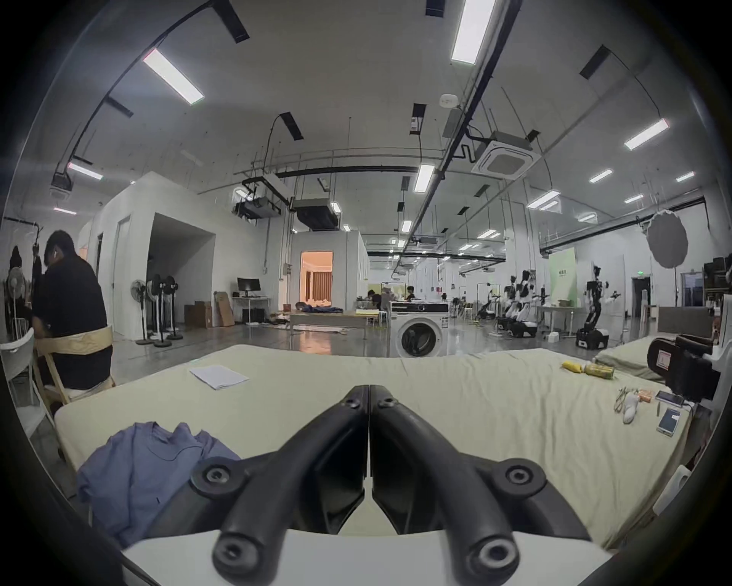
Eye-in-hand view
[request] Need depth of the point at (323, 213) from the camera. Measure in meters. No need to be exact. Tell me briefly.
[reply] Approximately 5.9 m.
[request] Which one is more in the foreground, the point at (316, 105) or the point at (252, 309)? Tell me briefly.
[reply] The point at (316, 105) is nearer.
[request] Is the point at (279, 133) more distant from the camera than 11 m? (Y/N)
[reply] N
[request] Is the point at (243, 265) nearer than 10 m to the camera or not? (Y/N)
[reply] Y
[request] i need the depth for the point at (362, 117)
Measure in meters. No need to be exact. Tell me briefly.
[reply] Its depth is about 4.3 m.
[request] Looking at this photo, what's the depth of the point at (287, 136) in meters? No need to be exact. Tell me briefly.
[reply] I'd say 4.8 m.
